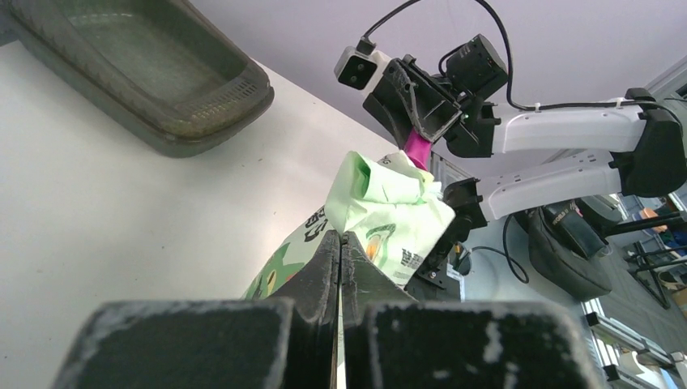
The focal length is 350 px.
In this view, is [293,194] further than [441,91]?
Yes

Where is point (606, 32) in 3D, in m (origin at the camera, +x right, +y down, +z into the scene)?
(0.514, -0.323, 0.679)

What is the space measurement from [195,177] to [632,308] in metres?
3.373

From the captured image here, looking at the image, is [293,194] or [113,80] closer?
[113,80]

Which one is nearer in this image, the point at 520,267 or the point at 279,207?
the point at 279,207

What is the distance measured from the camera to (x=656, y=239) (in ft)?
11.407

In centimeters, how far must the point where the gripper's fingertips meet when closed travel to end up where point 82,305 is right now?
36.1

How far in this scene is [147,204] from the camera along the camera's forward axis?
46.2 cm

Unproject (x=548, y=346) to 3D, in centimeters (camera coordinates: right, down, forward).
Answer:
(1.8, 1.4, 3.1)

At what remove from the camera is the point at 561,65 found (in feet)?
2.402

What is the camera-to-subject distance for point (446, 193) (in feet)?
2.074

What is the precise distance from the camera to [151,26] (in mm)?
653

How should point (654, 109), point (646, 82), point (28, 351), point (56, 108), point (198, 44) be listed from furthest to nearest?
1. point (646, 82)
2. point (198, 44)
3. point (56, 108)
4. point (654, 109)
5. point (28, 351)

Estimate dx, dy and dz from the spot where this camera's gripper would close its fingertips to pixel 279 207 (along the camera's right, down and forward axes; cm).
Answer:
(-10.5, 0.1, 42.0)

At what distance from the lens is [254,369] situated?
0.100 feet

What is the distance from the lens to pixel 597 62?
0.717m

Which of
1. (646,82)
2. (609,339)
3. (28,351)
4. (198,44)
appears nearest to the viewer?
(28,351)

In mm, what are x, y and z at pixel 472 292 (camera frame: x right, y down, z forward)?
(248, 188, 675)

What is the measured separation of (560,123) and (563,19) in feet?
1.197

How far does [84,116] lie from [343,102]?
0.549 metres

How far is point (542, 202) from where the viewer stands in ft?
1.784

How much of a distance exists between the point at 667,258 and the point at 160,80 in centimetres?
433.9

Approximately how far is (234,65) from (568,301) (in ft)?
2.963

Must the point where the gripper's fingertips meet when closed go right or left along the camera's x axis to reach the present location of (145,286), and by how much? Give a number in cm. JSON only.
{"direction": "left", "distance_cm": 23.1}

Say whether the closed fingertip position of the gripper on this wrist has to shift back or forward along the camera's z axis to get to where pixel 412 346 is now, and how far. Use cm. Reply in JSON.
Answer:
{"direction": "back", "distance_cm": 11.8}

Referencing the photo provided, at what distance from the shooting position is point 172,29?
651mm

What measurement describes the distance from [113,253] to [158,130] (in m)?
0.167
